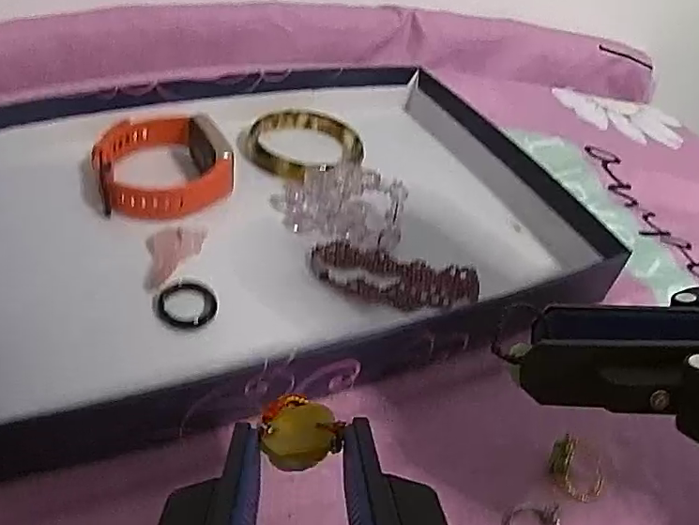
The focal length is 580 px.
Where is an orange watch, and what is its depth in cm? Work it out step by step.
Position in the image: (210, 154)
Opposite edges: (95, 172), (233, 164)
Span in pixels = √((233 − 95)² + (172 − 164)²) = 138 px
Real span ≈ 6.1 cm
Distance = focal length × real span ÷ span in pixels = 580 × 6.1 ÷ 138 = 25.6 cm
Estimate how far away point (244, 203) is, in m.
0.26
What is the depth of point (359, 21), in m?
0.39
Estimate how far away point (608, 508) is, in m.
0.17
